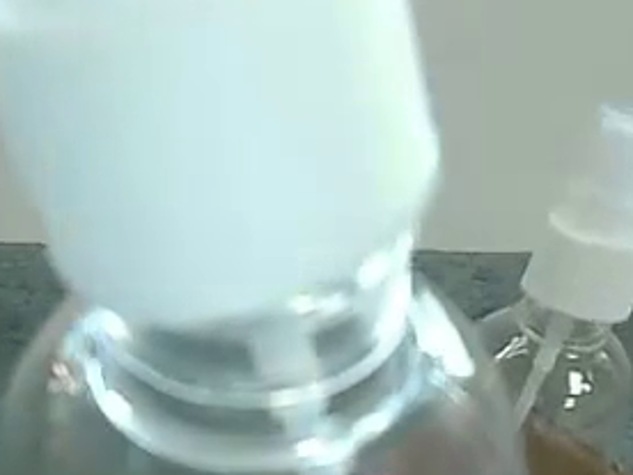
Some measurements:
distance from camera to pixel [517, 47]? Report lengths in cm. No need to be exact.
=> It's roughly 38 centimetres from the lens.
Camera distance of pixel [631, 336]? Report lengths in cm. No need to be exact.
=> The depth is 39 centimetres.
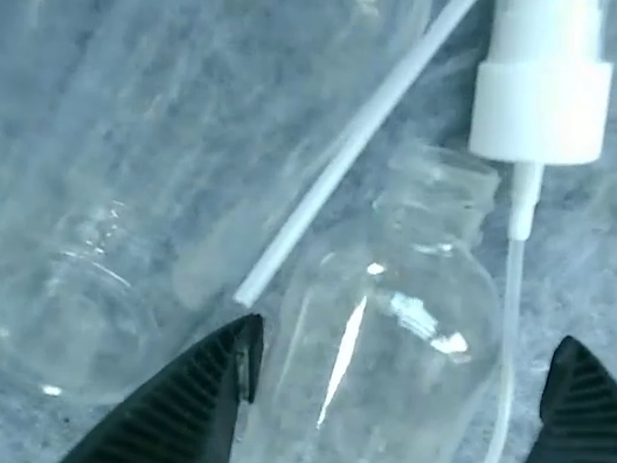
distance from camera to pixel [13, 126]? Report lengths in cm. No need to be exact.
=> It's roughly 11 centimetres from the lens.
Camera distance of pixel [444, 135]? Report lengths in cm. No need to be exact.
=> The depth is 11 centimetres.
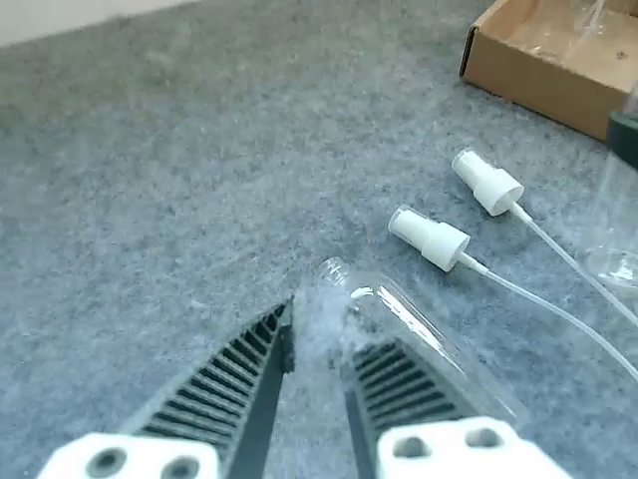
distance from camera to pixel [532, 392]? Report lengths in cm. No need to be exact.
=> It's roughly 21 centimetres from the lens.
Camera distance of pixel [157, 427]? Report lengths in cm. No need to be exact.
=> The depth is 8 centimetres.
